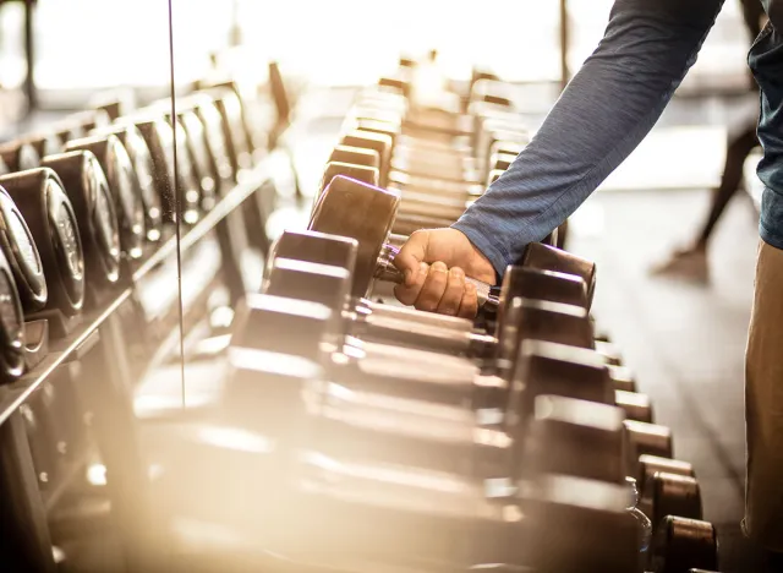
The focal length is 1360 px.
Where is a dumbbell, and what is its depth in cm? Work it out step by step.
Position in the image: (371, 383)
Edges: (242, 314), (620, 460)
Apparent span = √((620 − 242)² + (460 − 314)²) = 405 px
Real span ≈ 32.1 cm
Depth = focal length × real span / apparent span = 1360 × 32.1 / 405 = 107.8 cm
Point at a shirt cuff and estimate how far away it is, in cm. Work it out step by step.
Position in the image: (485, 246)
Edges: (458, 220), (505, 267)
Apparent span = √((505 − 458)² + (267 − 220)²) = 66 px
Real span ≈ 6.8 cm
Depth = focal length × real span / apparent span = 1360 × 6.8 / 66 = 140.1 cm
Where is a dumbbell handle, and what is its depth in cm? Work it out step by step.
Position in the image: (399, 278)
Edges: (378, 261), (499, 300)
Apparent span = √((499 − 378)² + (300 − 261)²) = 127 px
Real span ≈ 12.7 cm
Depth = focal length × real span / apparent span = 1360 × 12.7 / 127 = 136.0 cm
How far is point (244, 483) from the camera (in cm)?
95.0
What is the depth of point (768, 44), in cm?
160.6
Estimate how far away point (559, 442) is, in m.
0.982
